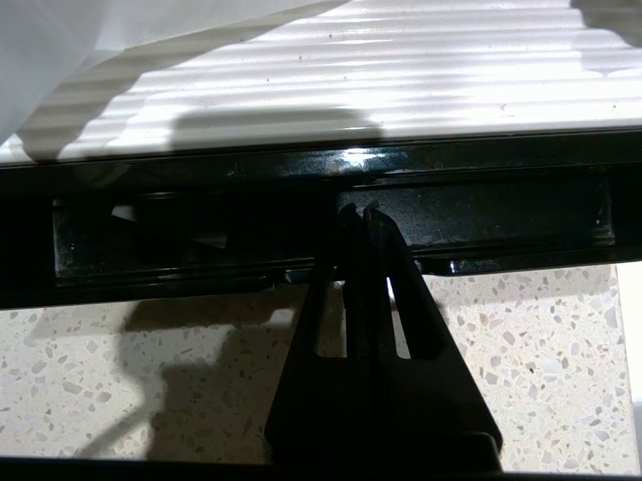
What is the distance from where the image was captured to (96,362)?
0.161 meters

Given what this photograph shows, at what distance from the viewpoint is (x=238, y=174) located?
0.317 feet

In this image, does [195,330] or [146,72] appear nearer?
[146,72]

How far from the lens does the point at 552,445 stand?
16.7 centimetres

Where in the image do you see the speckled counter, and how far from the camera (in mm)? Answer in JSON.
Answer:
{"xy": [531, 348], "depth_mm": 169}

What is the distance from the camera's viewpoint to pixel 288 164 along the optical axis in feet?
0.317

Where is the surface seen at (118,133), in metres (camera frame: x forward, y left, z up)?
(0.096, 0.045, 0.024)

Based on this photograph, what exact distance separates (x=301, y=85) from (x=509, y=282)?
119 millimetres

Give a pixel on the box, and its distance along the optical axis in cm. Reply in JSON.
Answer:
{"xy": [324, 164], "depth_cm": 9.7}

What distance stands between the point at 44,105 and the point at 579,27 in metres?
0.127

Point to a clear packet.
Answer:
(11, 61)

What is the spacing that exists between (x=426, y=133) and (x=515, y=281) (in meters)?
0.097

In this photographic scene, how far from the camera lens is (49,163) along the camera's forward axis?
0.098 metres

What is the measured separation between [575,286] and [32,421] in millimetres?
215

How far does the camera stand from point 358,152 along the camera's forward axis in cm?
9.7

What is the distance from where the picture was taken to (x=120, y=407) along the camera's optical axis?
16.1 cm

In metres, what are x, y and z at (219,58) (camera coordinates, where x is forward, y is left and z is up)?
(0.097, 0.023, 0.041)

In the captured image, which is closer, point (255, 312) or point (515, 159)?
point (515, 159)

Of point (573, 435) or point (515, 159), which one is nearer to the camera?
point (515, 159)

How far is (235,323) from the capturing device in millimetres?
163
